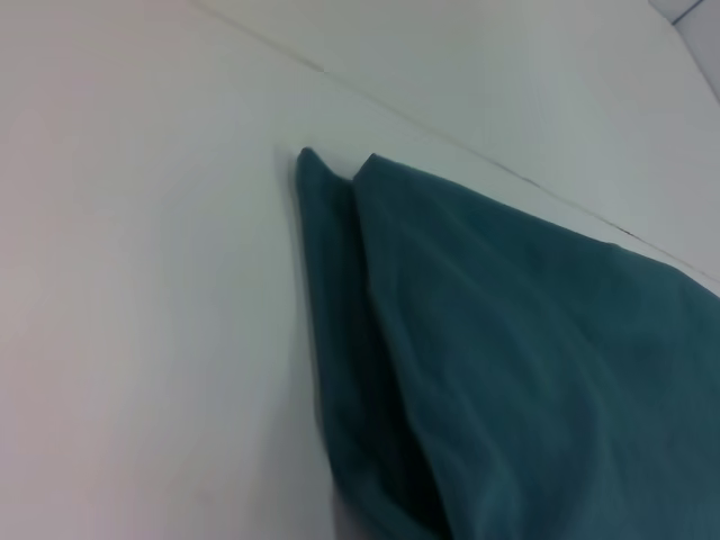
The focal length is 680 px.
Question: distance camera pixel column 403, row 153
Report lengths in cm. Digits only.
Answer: 36.8

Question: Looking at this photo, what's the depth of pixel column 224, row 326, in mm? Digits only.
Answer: 235

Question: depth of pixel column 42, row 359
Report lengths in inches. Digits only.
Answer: 7.5

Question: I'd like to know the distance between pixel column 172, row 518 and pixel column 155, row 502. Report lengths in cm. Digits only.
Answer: 0.6

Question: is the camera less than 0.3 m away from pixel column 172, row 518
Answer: Yes

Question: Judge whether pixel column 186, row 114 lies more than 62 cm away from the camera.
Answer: No

